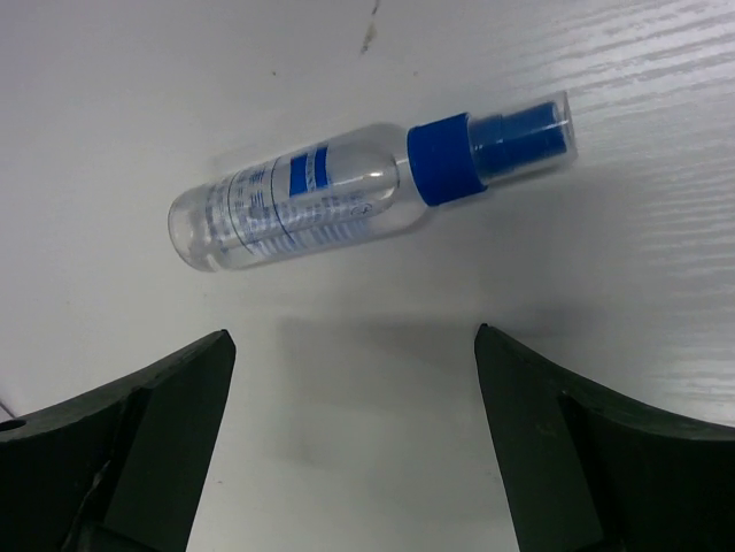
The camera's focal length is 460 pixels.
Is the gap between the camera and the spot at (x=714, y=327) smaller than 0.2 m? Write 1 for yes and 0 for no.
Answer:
1
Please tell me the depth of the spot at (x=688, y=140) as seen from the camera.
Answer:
0.117 m
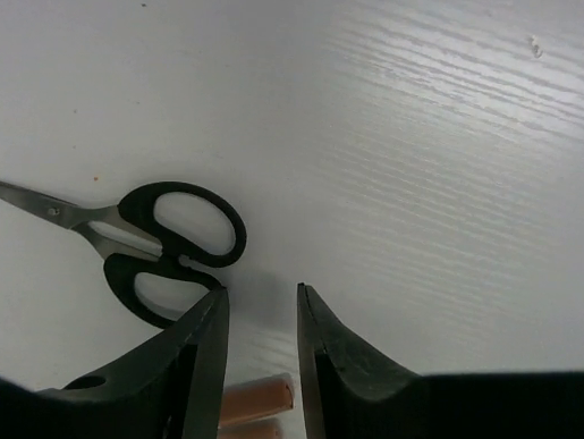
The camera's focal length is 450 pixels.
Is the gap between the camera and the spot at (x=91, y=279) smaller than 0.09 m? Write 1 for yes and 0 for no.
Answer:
0
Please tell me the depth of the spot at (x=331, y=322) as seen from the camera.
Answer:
0.108 m
